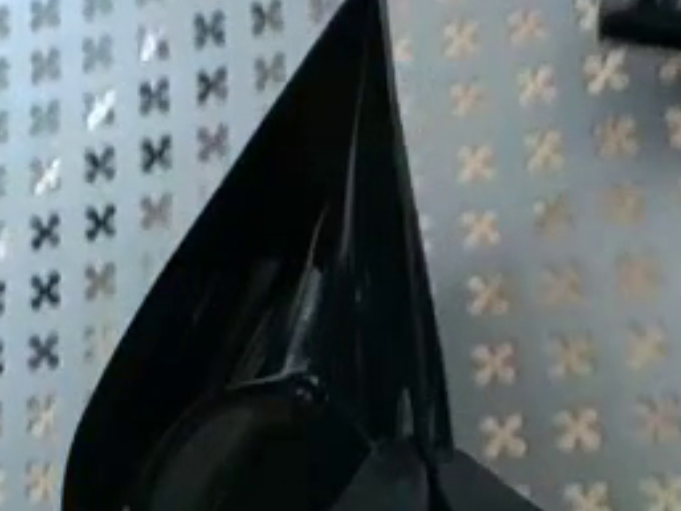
Query: Guess how far the surface at (258, 186) is from the lens. Answer in millimeters. Number only.
Result: 128
Query: Is it the case that the glossy black leaf-shaped plate at pixel (258, 353) is closer to the camera than the surface at (3, 393)? (Y/N)
Result: Y
Query: The surface at (634, 462) is it farther from camera than the surface at (584, 1)? (Y/N)
Result: N
Query: distance from the surface at (3, 393) to the glossy black leaf-shaped plate at pixel (258, 353), in millimeters? Number only.
Result: 68
Query: Identify whichever of the surface at (356, 350) and the surface at (128, 197) lies farther from the camera.
Result: surface at (128, 197)
Query: what depth is the surface at (11, 1) at
Answer in millimeters. Number only.
Result: 185
